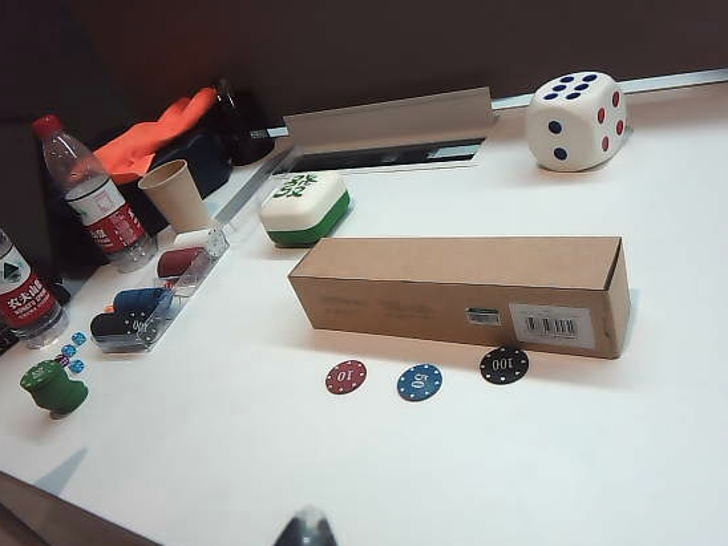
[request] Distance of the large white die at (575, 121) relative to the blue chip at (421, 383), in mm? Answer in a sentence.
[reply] Taking depth into account, the blue chip at (421, 383) and the large white die at (575, 121) are 332 millimeters apart.
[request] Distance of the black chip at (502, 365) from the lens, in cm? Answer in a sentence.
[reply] From the viewpoint of this photo, the black chip at (502, 365) is 48.1 centimeters away.
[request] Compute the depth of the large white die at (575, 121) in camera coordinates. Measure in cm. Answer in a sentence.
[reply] Relative to the camera, the large white die at (575, 121) sits at a depth of 63.3 centimeters.
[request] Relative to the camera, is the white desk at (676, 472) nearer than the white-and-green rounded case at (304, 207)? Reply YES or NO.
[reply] YES
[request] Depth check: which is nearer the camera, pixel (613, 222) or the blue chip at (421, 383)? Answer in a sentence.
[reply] Looking at pixel (613, 222) and the blue chip at (421, 383), the camera sits closer to the blue chip at (421, 383).
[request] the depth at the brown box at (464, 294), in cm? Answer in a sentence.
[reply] The z-distance from the camera to the brown box at (464, 294) is 48.2 centimeters.
